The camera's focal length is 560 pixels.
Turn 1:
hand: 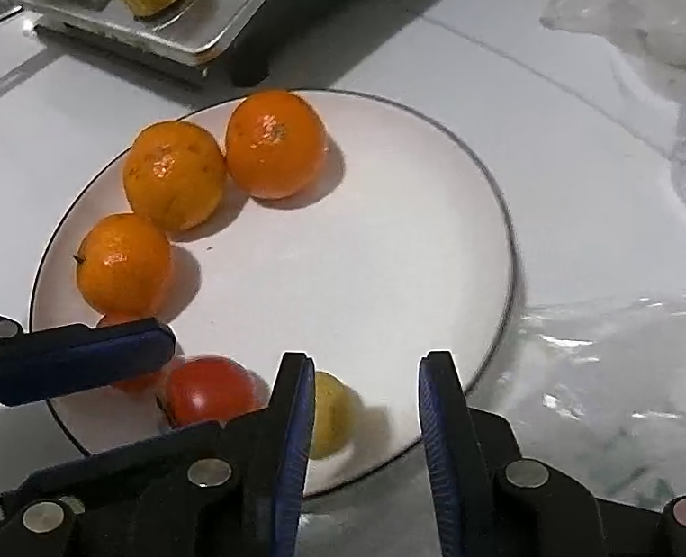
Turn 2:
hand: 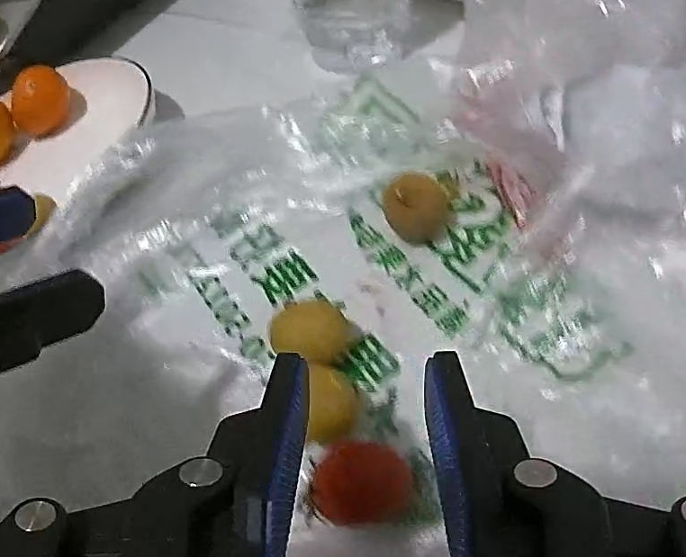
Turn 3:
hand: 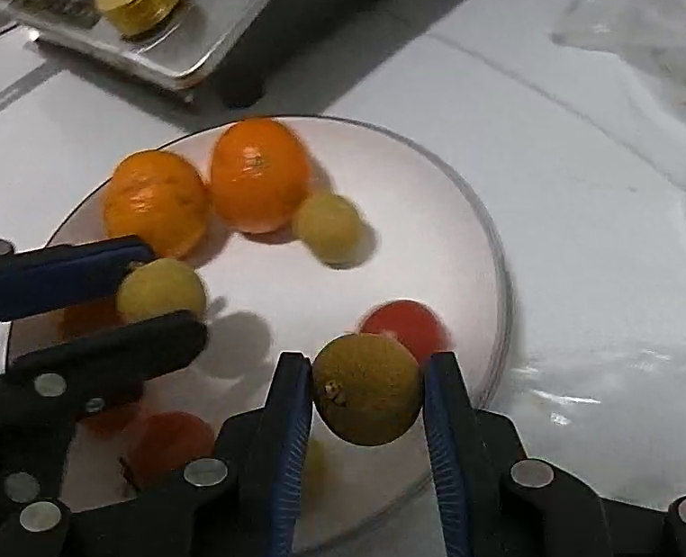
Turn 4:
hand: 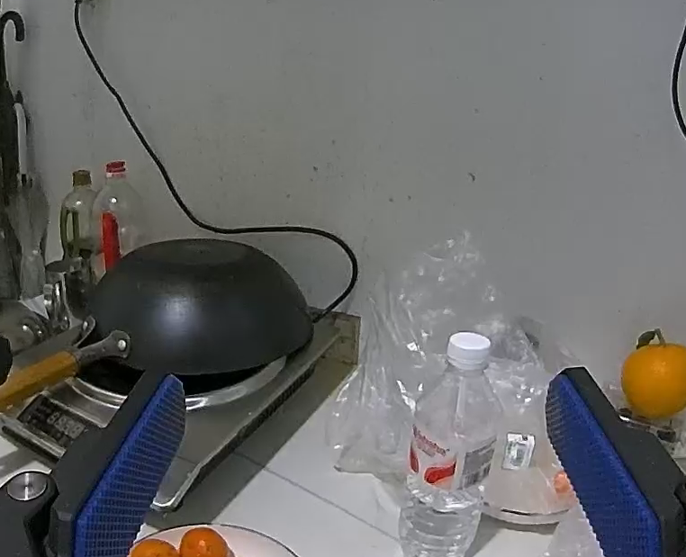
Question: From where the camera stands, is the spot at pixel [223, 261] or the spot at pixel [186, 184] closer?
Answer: the spot at pixel [223, 261]

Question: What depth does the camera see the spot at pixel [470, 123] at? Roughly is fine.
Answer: approximately 26 inches

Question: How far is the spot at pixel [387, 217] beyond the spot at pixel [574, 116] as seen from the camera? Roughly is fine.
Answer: approximately 6 inches

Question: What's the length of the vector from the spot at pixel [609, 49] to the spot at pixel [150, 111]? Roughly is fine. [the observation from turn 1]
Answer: approximately 11 inches

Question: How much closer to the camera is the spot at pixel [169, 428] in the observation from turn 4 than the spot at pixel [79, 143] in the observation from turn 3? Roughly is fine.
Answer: 7 inches

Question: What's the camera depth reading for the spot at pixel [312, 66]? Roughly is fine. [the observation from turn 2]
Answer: approximately 12 inches

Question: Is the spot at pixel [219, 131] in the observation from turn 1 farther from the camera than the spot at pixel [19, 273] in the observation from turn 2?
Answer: yes

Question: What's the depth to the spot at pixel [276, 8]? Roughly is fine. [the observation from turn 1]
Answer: approximately 10 inches

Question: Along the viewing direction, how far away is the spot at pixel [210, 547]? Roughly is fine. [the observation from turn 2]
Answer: approximately 3 inches

